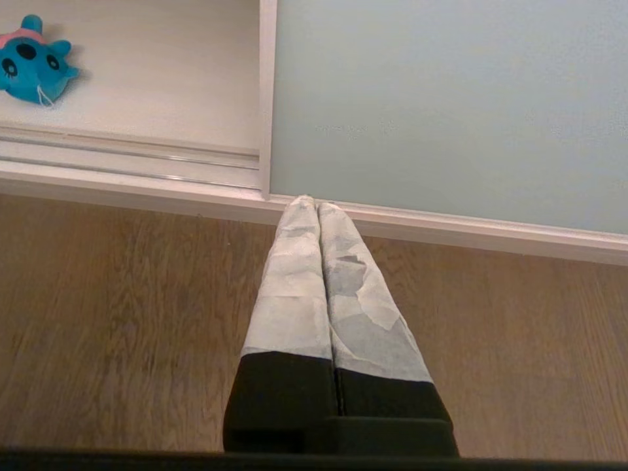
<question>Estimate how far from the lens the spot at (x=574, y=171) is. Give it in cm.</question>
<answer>~62.8 centimetres</answer>
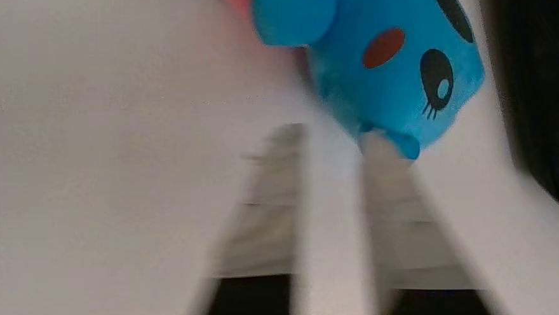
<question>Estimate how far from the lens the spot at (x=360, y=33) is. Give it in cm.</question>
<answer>~20.7 centimetres</answer>
